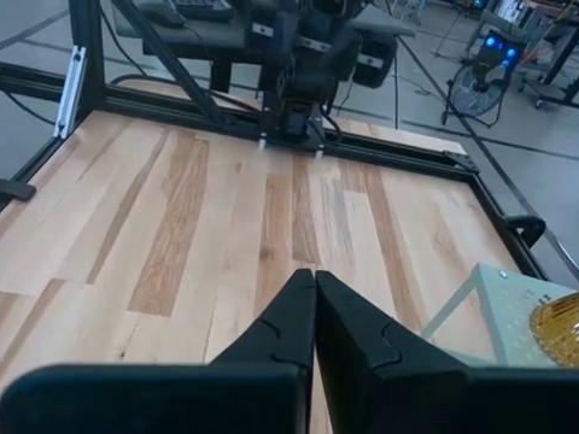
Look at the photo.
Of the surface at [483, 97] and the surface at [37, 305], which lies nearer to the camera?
The surface at [37, 305].
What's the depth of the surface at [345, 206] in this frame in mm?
635 millimetres.
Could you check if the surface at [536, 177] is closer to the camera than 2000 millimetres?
Nope.
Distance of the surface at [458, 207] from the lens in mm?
714 millimetres.
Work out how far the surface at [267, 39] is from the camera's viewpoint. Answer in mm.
514 millimetres.
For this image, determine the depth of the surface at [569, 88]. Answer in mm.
4705 millimetres.
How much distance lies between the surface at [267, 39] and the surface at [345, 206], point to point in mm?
274 millimetres.
